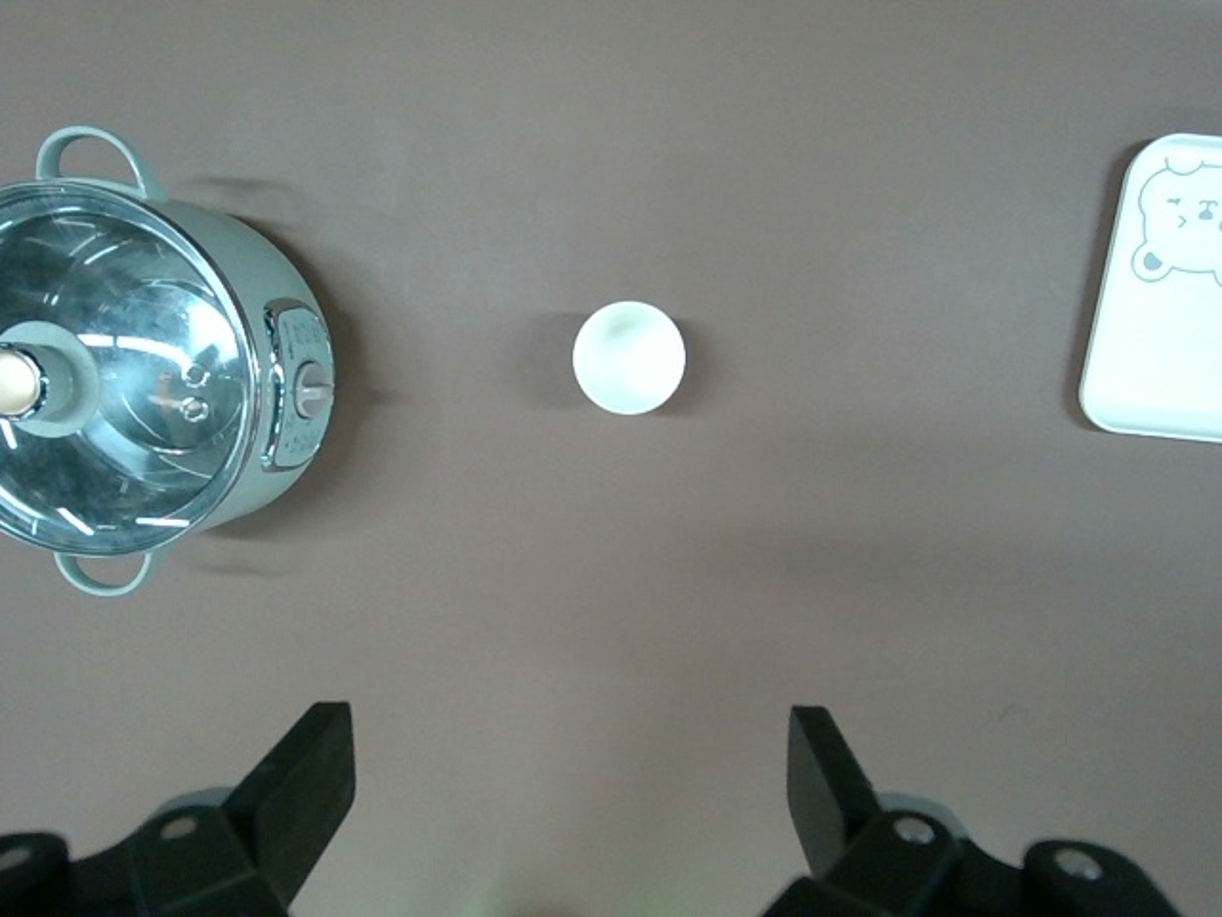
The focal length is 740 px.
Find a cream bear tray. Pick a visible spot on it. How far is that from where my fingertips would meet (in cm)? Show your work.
Where the fingertips would meet: pixel (570, 746), depth: about 16.4 cm
Cream bear tray: pixel (1152, 381), depth: about 56.7 cm
Forward = object depth - fingertip depth = 56.7 - 16.4 = 40.3 cm
Right of the fingertips: about 42.4 cm
Down from the fingertips: about -12.8 cm
Total distance = sqrt(forward^2 + right^2 + down^2) = sqrt(40.3^2 + 42.4^2 + (-12.8)^2) = 59.9 cm
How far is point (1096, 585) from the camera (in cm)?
60.7
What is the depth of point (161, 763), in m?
0.670
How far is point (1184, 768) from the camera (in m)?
0.632
